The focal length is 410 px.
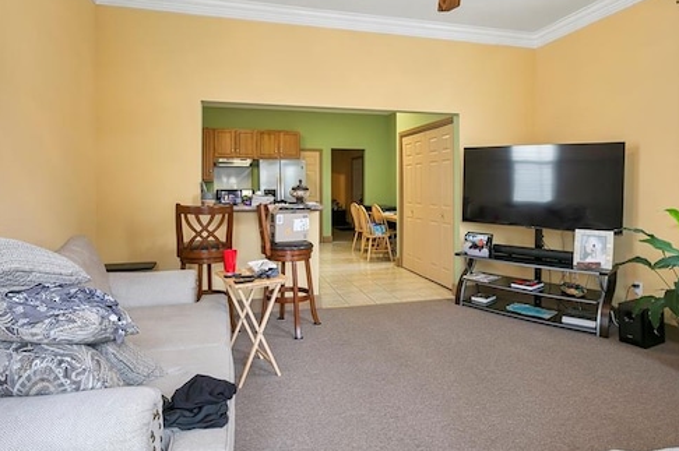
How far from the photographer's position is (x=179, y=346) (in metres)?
2.04

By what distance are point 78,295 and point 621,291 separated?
4330 millimetres

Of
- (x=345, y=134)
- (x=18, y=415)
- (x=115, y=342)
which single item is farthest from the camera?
(x=345, y=134)

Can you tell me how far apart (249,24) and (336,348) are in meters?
3.09

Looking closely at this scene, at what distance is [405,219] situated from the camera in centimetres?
638

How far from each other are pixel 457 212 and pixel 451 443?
10.0 ft

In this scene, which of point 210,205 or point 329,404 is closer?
point 329,404

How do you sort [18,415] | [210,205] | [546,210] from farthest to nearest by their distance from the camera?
[546,210] → [210,205] → [18,415]

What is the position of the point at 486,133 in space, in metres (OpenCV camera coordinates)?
(1.70, -1.07, 4.73)

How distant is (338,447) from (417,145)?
4517 mm

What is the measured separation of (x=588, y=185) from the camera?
3767mm

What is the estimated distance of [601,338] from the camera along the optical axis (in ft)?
11.5

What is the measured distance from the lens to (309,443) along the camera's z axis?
205 centimetres

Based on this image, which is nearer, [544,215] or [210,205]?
[210,205]

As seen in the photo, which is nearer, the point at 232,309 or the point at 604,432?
the point at 604,432

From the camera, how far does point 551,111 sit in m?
4.60

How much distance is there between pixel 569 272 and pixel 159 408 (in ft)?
12.5

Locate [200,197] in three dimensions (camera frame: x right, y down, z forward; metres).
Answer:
(-1.34, -0.28, 3.93)

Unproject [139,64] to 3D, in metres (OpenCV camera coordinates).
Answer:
(-1.83, -1.47, 3.63)

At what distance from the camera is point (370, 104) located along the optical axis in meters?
4.28

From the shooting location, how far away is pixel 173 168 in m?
3.80

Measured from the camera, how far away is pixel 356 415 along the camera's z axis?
2.30m

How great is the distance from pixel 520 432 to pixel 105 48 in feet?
13.8
